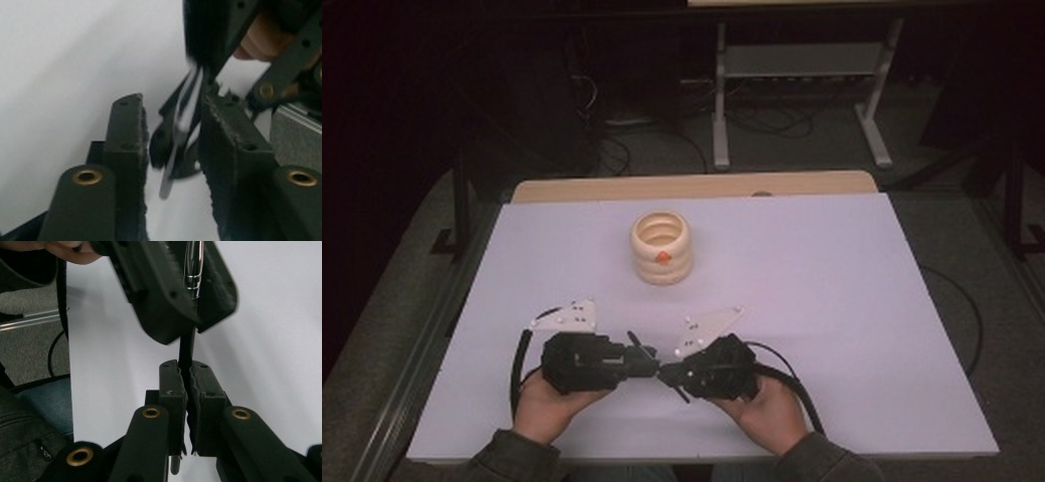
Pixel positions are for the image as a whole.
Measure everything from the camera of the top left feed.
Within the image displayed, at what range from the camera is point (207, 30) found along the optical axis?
0.095 m

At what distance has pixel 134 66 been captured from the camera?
29.4 cm

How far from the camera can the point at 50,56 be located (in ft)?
0.872

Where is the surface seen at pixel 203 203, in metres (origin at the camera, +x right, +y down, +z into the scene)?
(0.028, 0.055, 0.232)

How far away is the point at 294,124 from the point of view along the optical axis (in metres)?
1.119

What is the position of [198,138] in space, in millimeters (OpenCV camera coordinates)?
(13, 6, 118)

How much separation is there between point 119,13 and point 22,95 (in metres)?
0.146

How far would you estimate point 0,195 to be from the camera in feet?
0.616

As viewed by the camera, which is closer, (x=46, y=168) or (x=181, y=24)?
(x=46, y=168)

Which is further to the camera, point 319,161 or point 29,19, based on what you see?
point 319,161

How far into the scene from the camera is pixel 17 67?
0.813 feet

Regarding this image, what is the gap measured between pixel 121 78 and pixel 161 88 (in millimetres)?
34

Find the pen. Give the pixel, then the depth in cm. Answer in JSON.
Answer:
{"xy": [186, 108], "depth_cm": 10.8}

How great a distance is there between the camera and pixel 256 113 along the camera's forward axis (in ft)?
0.464

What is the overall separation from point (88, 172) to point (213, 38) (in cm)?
5.1

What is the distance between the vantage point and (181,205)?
226 millimetres

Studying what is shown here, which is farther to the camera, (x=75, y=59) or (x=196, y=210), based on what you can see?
(x=75, y=59)

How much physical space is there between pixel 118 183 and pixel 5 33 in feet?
0.766
